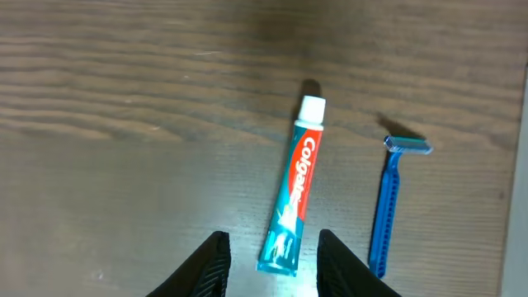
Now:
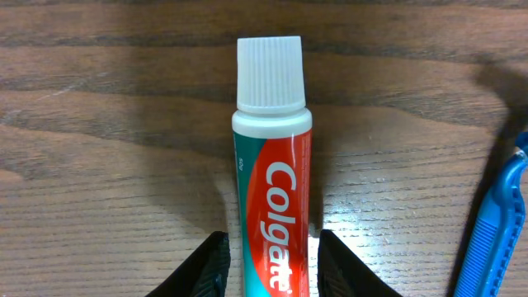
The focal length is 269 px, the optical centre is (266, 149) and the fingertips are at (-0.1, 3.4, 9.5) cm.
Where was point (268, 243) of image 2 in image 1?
[297, 172]
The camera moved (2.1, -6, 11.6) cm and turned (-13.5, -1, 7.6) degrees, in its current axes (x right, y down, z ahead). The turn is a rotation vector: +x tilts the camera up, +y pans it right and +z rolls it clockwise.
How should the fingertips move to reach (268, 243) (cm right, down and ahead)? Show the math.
Match in image 1: (297, 172)
Lens distortion: small
With the camera's turn undone = (297, 172) rotated by (13.5, 1, -7.6) degrees = (301, 104)
Parallax in y = 104 - 243 = -139 px
Pixels from centre = 104 - 149 = -45 px
Depth = (focal length * move down - pixels from centre * move ahead) / parallax = (269 * (-6) - (-45) * 11.6) / (-139) = (-1614 - (-522)) / (-139) = -1092 / (-139) = 7.9 cm
Right of the camera = (x - centre x) * depth / focal length = (268 - 266) * 7.9 / 269 = 0.1 cm
Down from the camera = (y - centre y) * depth / focal length = (243 - 149) * 7.9 / 269 = 2.8 cm
From the fingertips = (right, down, depth) - fingertips = (0.1, 2.8, 7.9) - (-0.1, 3.4, 9.5) = (0.2, -0.6, -1.6) cm
If I closed now, would that point be between the fingertips? maybe
